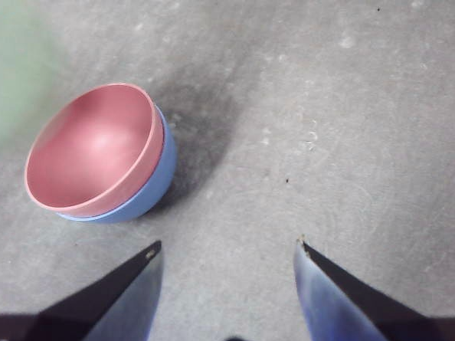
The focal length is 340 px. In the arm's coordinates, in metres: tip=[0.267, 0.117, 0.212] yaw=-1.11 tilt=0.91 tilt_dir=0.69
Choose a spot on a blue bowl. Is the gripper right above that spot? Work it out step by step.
Blue bowl: at (144, 196)
Going straight down, the gripper lands at: (291, 320)
Error right in the image ≈ -0.119 m
Error up in the image ≈ 0.102 m
Image right, in the arm's axes = (cos(yaw), sin(yaw)) = (cos(-1.11), sin(-1.11)) = (0.445, -0.896)
Image up, in the arm's axes = (-sin(yaw), cos(yaw)) = (0.896, 0.445)
Move = error right × image right + error up × image up = -0.119 × (0.445, -0.896) + 0.102 × (0.896, 0.445) = (0.038, 0.152) m
Goal = tip + move = (0.267, 0.117) + (0.038, 0.152) = (0.305, 0.269) m
Distance to move = √(0.038² + 0.152²) = 0.157 m
Lined up (within 0.02 m)? 0.157 ≥ 0.02, so no
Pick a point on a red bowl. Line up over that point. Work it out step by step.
Red bowl: at (94, 146)
Going straight down, the gripper lands at: (291, 320)
Error right in the image ≈ -0.211 m
Error up in the image ≈ 0.191 m
Image right, in the arm's axes = (cos(yaw), sin(yaw)) = (cos(-1.11), sin(-1.11)) = (0.445, -0.896)
Image up, in the arm's axes = (-sin(yaw), cos(yaw)) = (0.896, 0.445)
Move = error right × image right + error up × image up = -0.211 × (0.445, -0.896) + 0.191 × (0.896, 0.445) = (0.077, 0.274) m
Goal = tip + move = (0.267, 0.117) + (0.077, 0.274) = (0.344, 0.391) m
Distance to move = √(0.077² + 0.274²) = 0.285 m
Already lined up (within 0.02 m)? 0.285 ≥ 0.02, so no
